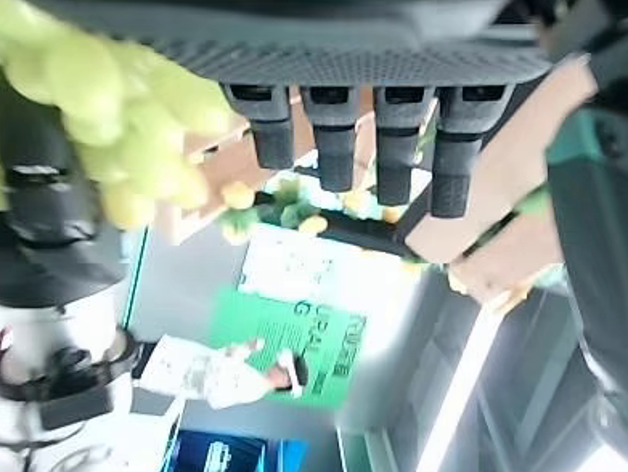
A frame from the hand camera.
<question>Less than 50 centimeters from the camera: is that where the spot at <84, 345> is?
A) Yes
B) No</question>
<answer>A)</answer>
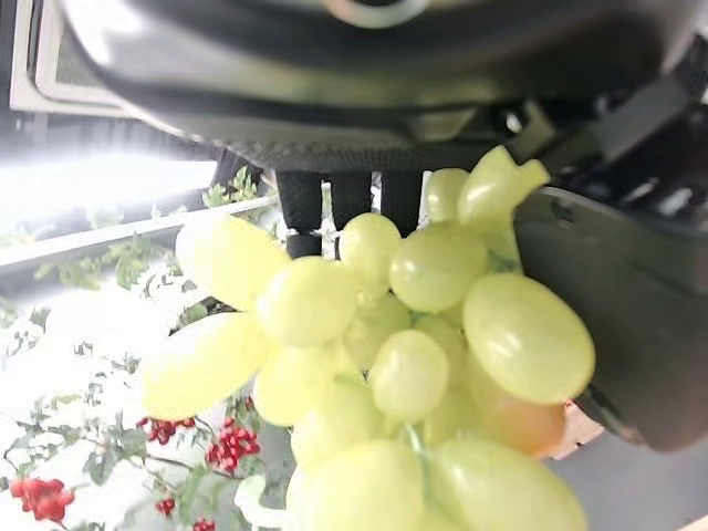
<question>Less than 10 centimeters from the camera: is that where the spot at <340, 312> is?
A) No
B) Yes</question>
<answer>B)</answer>
